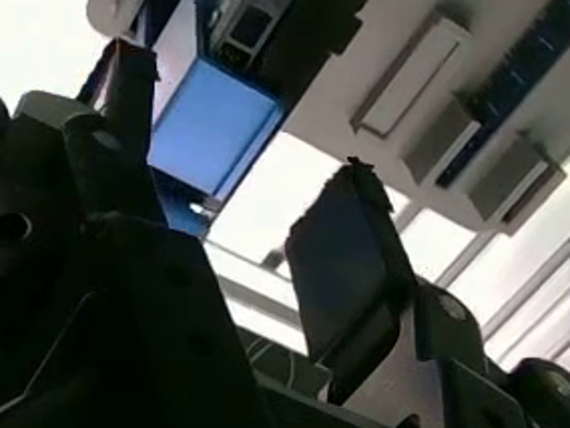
Relative to the camera, the spot at 318,236 sits at a depth of 0.149 m.
Of the spot at 334,298 and the spot at 17,416, the one farther from the camera is the spot at 334,298.
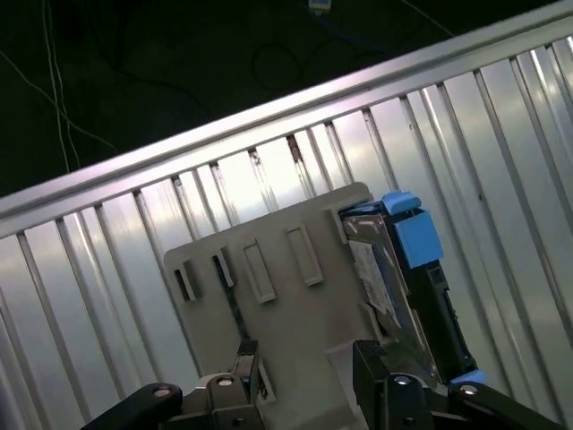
Relative to the camera, the spot at 343,168 sits at a depth of 0.349 m.
Of the spot at 105,318 and the spot at 63,128, the one farther from the camera is the spot at 63,128.
